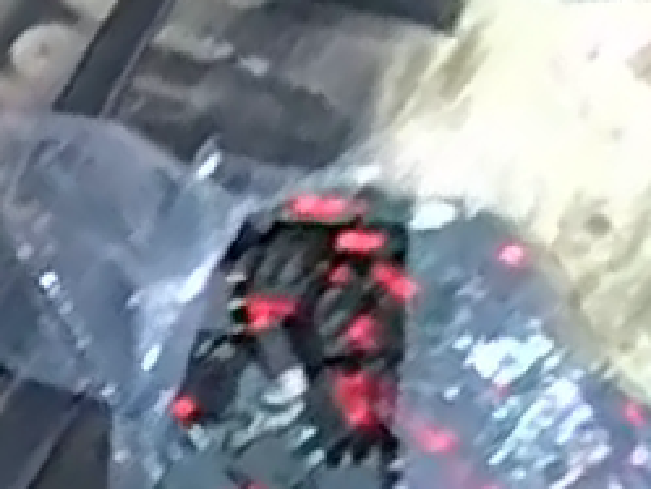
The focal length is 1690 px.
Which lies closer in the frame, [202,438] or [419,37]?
[202,438]

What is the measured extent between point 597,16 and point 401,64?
9.8 cm

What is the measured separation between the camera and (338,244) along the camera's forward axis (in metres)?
0.728

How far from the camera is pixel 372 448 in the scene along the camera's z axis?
69.8cm

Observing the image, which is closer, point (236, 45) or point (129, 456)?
point (129, 456)

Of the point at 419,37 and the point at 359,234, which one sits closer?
the point at 359,234

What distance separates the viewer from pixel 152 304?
2.220 ft

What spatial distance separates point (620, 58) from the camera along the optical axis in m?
0.826

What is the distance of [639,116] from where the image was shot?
81.5 centimetres

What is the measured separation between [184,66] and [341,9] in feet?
0.265

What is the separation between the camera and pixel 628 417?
701mm

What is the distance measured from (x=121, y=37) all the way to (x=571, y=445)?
11.60 inches

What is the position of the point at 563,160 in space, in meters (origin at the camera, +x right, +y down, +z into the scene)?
(0.110, -0.038, 0.804)

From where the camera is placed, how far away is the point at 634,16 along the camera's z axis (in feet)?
2.730

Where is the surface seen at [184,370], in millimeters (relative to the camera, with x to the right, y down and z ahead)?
(-59, 52, 704)

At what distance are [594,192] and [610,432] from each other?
14.5cm

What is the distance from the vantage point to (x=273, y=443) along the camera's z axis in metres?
0.718

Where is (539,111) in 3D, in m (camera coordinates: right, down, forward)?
(0.100, -0.062, 0.814)

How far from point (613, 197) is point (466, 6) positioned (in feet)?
0.386

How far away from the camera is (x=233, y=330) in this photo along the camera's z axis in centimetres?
72.3
